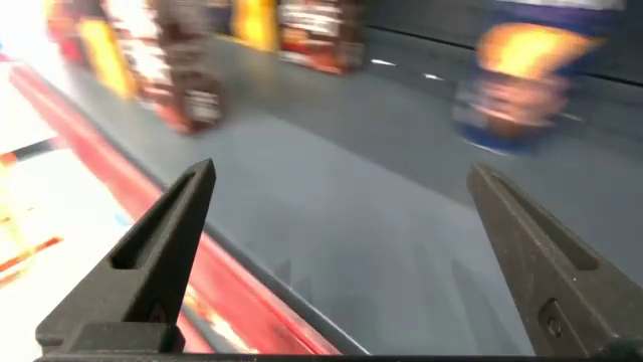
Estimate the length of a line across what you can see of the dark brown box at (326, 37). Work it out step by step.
True size ≈ 12.1 cm
Opposite edges: (279, 37), (362, 37)
Size in the image = 362 - 279 = 83 px
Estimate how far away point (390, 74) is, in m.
0.426
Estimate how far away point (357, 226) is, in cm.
24.0
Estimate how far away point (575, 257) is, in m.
0.081
